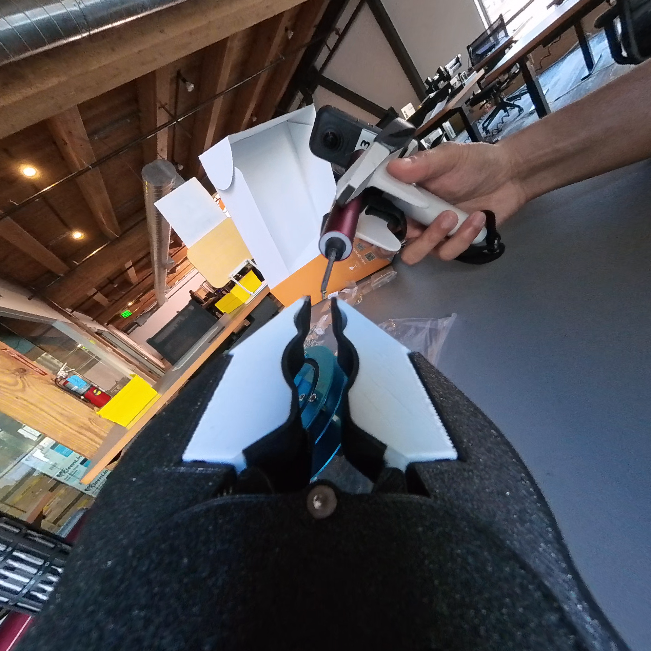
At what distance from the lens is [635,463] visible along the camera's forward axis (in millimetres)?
118

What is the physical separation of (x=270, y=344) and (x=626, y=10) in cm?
229.0

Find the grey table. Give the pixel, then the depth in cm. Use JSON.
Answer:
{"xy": [528, 352], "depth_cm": 18.8}

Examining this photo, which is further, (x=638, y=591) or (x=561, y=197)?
(x=561, y=197)

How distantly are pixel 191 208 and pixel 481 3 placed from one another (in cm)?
612.5

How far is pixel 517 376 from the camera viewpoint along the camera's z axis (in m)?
0.180

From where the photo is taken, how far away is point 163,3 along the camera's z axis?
2204mm

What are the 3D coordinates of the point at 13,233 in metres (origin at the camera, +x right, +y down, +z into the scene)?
(-4.141, -1.215, 3.619)

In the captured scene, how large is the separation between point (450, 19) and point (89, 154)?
5844mm

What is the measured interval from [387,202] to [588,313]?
0.538 ft

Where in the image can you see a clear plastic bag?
(419, 327)

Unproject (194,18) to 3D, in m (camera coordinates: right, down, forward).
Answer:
(-1.253, -2.929, 2.606)

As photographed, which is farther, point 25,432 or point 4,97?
point 25,432

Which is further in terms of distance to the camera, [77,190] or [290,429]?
[77,190]

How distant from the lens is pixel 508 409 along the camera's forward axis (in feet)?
0.556

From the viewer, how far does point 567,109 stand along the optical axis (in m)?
0.228

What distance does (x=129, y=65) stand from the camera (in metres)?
2.408

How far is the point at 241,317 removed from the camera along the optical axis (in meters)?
1.338

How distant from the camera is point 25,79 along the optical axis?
1974 millimetres
